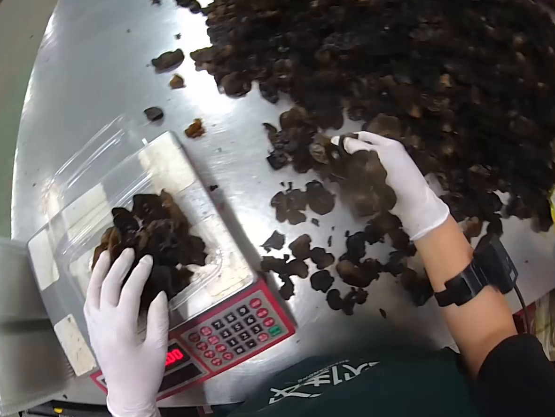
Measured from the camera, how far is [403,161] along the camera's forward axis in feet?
1.035

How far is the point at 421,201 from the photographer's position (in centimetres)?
30.3

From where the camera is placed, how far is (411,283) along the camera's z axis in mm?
400

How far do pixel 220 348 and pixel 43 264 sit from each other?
285 mm

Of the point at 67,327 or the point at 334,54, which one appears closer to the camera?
the point at 67,327

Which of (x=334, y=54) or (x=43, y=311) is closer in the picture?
(x=43, y=311)

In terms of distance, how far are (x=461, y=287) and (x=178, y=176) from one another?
0.361 m

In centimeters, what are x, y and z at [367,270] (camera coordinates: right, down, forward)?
(12.7, 8.4, 38.5)

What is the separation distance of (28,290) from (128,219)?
22.7 centimetres

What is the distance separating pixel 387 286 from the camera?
40.3 centimetres

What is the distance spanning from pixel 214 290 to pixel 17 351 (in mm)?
313

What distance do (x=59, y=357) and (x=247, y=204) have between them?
405 millimetres

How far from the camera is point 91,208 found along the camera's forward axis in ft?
1.056

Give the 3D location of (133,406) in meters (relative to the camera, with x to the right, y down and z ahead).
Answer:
(-0.136, 0.190, 0.204)

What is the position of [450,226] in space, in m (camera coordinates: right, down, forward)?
(0.206, 0.018, 0.297)

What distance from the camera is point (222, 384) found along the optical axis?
1.237ft

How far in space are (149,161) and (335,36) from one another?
361 millimetres

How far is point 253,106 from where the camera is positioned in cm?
47.0

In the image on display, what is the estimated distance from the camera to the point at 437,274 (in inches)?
12.10

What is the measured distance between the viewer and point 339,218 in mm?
426
